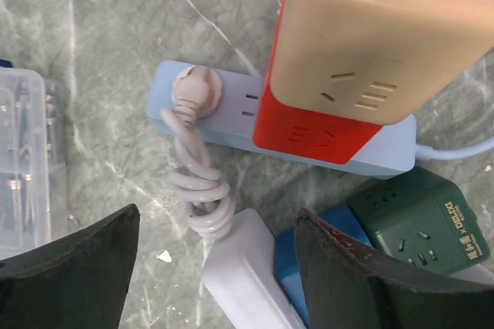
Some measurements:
If the robot must leave behind whichever item appears nearer the top of the photo, which of the tan cube @ (386,50) or the green cube socket @ (421,220) does it take?
Answer:
the green cube socket
With x increasing rightward in the image, would sorting the list [the tan cube @ (386,50), the pale blue socket strip @ (235,130)] by ascending x leave it unchanged?
Answer:
no
If a line-scan sensor read this frame column by column starting from the right edge, which would it capture first, the pale-blue power strip @ (239,108) or the green cube socket @ (421,220)?
Answer:
the green cube socket
If the white plug @ (196,85) were pushed toward the left edge of the photo, would it get horizontally farther from the tan cube @ (386,50)?
Answer:
yes
If the picture were reflected across its vertical centre line, is the white plug @ (196,85) then to the right or left of the red cube @ (307,133)?
Answer:
right
Tapping the green cube socket @ (421,220) on its left side as the camera sees it: will that move the green cube socket @ (421,220) away from the pale blue socket strip @ (235,130)?
Answer:
yes
